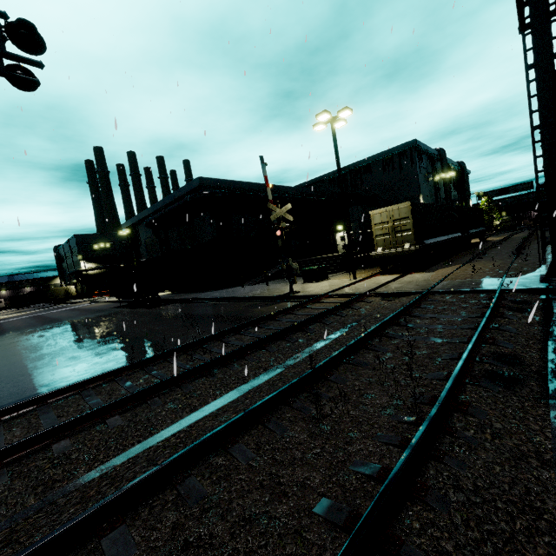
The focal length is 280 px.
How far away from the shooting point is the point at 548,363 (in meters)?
4.53

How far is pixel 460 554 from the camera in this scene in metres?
2.01

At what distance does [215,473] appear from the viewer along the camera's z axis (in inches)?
124

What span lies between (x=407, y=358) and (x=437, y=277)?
904cm

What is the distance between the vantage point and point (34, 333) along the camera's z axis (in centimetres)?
1917

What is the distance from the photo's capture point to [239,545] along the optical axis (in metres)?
2.32

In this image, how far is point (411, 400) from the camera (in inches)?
155

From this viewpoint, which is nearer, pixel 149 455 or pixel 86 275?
pixel 149 455

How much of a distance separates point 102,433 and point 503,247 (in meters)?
28.3

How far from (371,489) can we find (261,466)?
47.3 inches

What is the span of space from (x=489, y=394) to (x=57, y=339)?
18.6 metres

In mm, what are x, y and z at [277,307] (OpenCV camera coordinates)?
(-21, 1460, 13539)

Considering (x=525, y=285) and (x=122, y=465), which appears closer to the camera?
(x=122, y=465)

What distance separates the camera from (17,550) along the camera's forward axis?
261 cm

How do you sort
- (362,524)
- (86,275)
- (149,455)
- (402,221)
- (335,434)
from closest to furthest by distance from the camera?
1. (362,524)
2. (335,434)
3. (149,455)
4. (402,221)
5. (86,275)

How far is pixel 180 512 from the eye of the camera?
2725 mm

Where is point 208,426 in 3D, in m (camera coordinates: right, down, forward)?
(-1.05, 2.24, 4.21)

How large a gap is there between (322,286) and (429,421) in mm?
13805

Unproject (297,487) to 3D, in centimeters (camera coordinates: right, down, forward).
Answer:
(20, 211, 280)

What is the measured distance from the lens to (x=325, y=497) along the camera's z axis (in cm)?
264

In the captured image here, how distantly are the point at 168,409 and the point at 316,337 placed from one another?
13.8 ft

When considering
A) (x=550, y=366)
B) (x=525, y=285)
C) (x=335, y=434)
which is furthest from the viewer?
(x=525, y=285)
